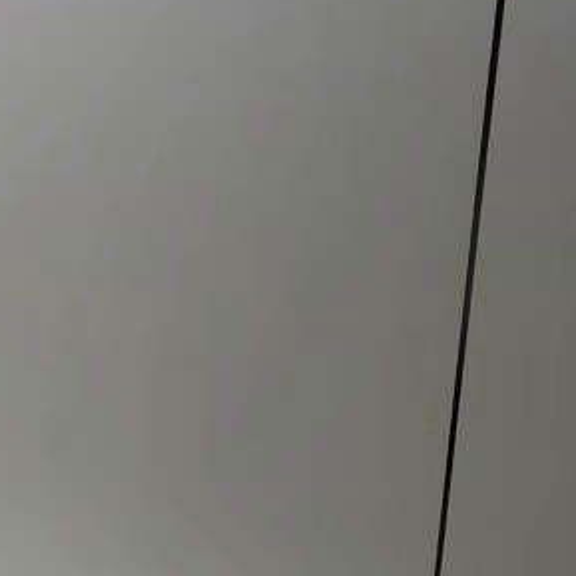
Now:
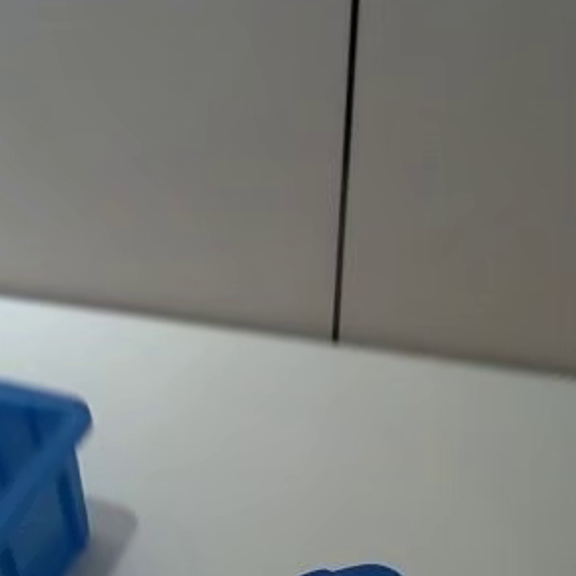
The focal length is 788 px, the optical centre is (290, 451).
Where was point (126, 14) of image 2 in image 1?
[269, 439]
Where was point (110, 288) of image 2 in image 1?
out of view
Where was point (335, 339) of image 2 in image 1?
out of view
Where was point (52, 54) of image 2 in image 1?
[206, 460]
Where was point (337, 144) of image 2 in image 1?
[435, 541]
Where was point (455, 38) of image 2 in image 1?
[533, 476]
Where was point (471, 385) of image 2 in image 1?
out of view
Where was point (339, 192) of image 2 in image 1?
out of view
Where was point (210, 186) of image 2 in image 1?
[324, 562]
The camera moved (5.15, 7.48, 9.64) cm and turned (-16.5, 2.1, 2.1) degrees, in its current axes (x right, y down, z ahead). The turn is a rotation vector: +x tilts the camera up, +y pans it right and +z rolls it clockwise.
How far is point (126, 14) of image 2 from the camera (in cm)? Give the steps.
Match in image 1: (269, 439)
Lens distortion: small
Without the rotation = (269, 439) rotated by (16.5, -2.1, -2.1) degrees = (233, 206)
Disparity in y = 206 − 14 = 192 px
Pixels from centre = 206 − 451 = -245 px
Depth = (focal length × move down − pixels from centre × move ahead) / disparity = (788 × 7.48 − (-245) × 9.64) / 192 = (5894.24 − (-2361.8)) / 192 = 8256.04 / 192 = 43.0 cm
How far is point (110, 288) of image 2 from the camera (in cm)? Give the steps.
Match in image 1: out of view, so can't triangulate
Depth ≈ 53.0 cm
